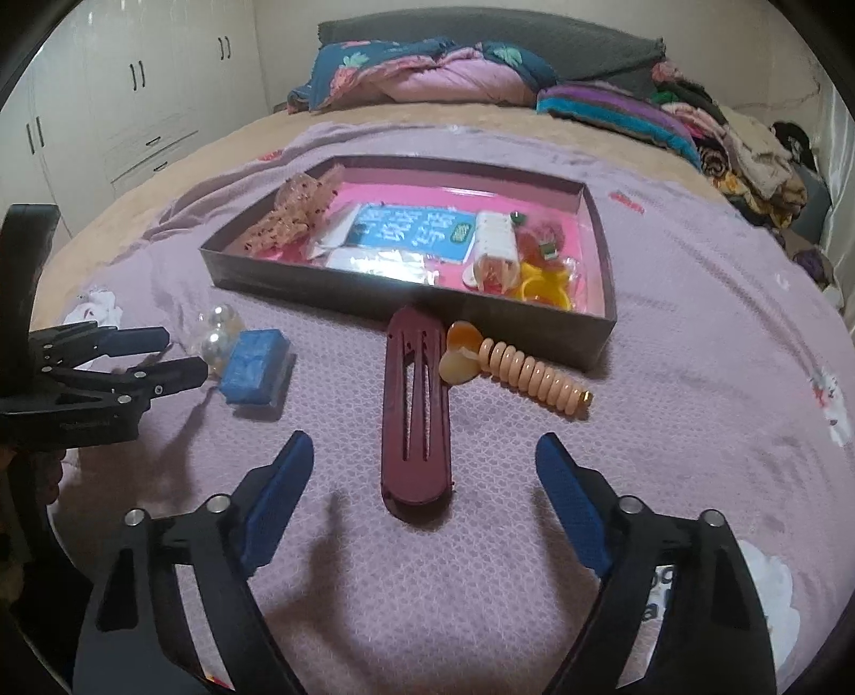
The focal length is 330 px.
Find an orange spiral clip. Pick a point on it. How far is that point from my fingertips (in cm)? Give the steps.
Where the fingertips would meet: at (427, 441), depth ≈ 12.9 cm
Orange spiral clip: at (470, 353), depth ≈ 16.8 cm
Forward = object depth − fingertip depth = 16.8 − 12.9 = 3.9 cm
Right of the fingertips ≈ 2.2 cm
Down from the fingertips ≈ -3.5 cm
Distance = √(forward² + right² + down²) = √(3.9² + 2.2² + (-3.5)²) = 5.7 cm
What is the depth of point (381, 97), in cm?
100.9
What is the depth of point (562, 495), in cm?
8.6
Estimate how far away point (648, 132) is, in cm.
70.7
